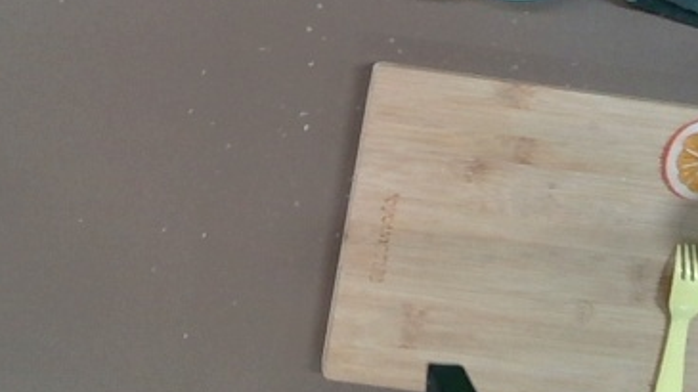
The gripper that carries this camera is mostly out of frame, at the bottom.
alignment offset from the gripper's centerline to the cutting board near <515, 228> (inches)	right by 7.5, down by 2.4
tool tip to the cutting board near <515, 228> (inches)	15.7
